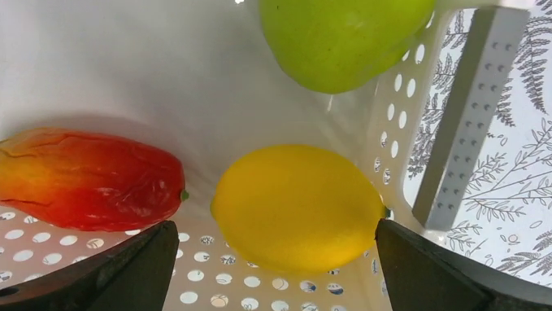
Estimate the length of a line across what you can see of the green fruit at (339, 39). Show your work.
Physical span ≈ 5.8 cm
Edges: (267, 39), (414, 39)
Span in the image = 414 - 267 = 147 px
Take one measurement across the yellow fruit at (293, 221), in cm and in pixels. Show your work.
Physical span ≈ 6.2 cm
Edges: (278, 270), (317, 148)
Span in the image = √((317 - 278)² + (270 - 148)²) = 128 px
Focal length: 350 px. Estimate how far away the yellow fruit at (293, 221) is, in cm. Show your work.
Distance = focal length · physical span / span in the image = 350 · 6.2 / 128 = 17.0 cm
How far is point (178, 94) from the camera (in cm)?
19.6
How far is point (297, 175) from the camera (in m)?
0.16
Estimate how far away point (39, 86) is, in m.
0.19
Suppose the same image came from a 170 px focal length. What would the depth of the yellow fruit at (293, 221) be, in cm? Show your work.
Distance = focal length · physical span / span in the image = 170 · 6.2 / 128 = 8.2 cm
